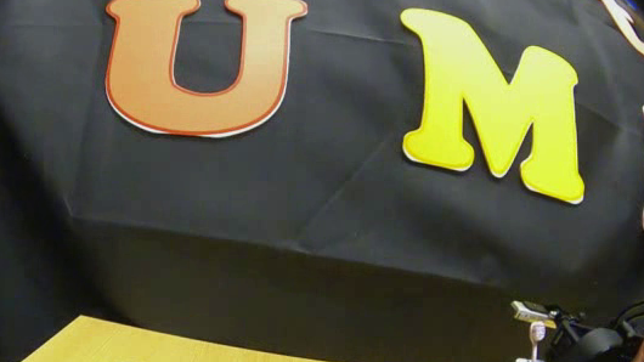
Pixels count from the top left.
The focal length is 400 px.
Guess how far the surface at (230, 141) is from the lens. approx. 0.550 m
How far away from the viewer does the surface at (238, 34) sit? approx. 0.590 m
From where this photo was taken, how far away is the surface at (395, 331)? approx. 0.544 m
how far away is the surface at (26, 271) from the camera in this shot approx. 0.479 m
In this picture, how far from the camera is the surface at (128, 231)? approx. 0.503 m
